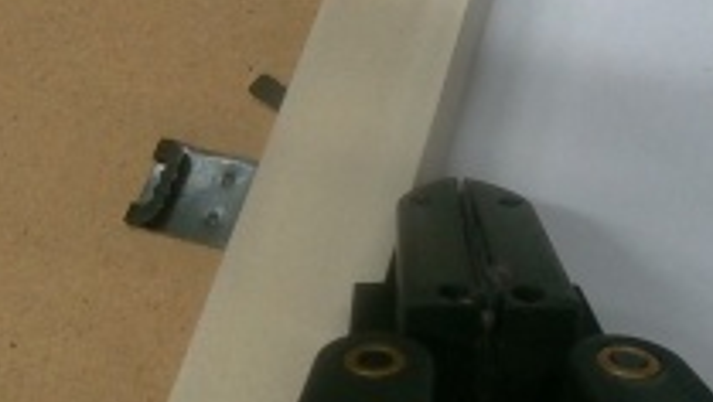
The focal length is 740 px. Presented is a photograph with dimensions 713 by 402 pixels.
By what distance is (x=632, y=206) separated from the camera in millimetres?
129

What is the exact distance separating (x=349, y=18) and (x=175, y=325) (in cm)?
6.4

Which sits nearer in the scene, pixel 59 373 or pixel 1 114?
pixel 59 373

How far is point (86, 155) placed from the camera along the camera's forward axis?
155mm

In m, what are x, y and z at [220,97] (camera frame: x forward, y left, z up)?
(0.154, 0.028, 0.021)

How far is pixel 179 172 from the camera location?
5.55 inches

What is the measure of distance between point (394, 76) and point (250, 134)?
0.033 meters

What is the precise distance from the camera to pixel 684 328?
131 millimetres

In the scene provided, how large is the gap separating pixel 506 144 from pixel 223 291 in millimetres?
56

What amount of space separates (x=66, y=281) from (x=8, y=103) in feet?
0.163

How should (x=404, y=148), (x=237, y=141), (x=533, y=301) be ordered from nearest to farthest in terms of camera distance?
(x=533, y=301), (x=404, y=148), (x=237, y=141)

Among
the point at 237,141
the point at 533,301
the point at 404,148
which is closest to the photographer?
the point at 533,301

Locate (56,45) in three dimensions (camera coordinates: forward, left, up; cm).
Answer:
(17.0, 6.7, 3.5)

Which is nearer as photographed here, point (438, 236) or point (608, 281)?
point (438, 236)

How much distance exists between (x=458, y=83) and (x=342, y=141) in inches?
1.00

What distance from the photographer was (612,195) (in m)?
0.129

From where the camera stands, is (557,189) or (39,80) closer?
(557,189)

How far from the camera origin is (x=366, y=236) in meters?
0.113

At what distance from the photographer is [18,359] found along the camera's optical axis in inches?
5.28

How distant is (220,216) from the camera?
136 mm

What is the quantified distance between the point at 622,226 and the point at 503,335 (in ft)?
0.203

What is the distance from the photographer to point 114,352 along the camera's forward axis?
130 mm

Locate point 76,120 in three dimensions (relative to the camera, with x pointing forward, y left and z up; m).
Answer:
(0.160, 0.059, 0.017)
